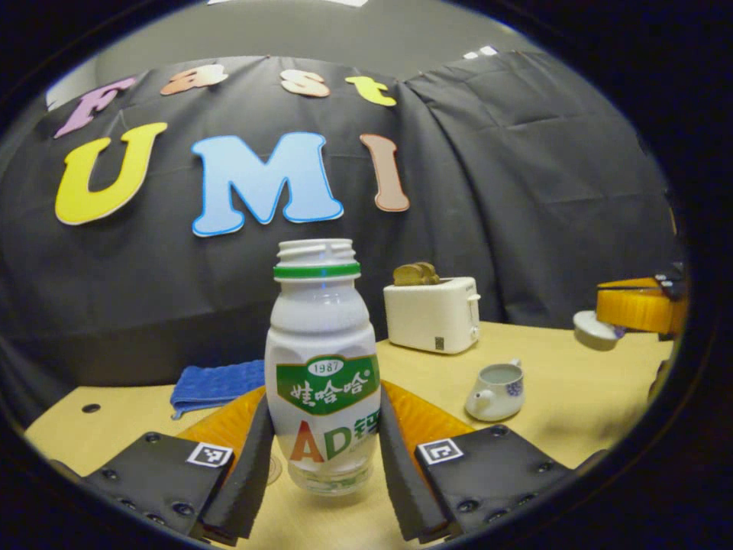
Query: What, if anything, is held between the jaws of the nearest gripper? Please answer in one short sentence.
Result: The gripper is holding a white plastic bottle with a green and white label.
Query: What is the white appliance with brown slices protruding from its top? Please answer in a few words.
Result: A toaster with bread
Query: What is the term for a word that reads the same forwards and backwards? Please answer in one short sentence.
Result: Such a word is called a palindrome.
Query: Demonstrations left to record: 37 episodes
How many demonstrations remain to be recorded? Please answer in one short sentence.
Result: There are 37 episodes left to record.
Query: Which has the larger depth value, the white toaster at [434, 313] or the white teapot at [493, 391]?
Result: the white toaster
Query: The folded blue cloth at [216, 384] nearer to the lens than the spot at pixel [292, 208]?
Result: yep
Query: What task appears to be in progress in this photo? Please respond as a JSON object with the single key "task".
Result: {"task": "grasping a bottle above a table"}
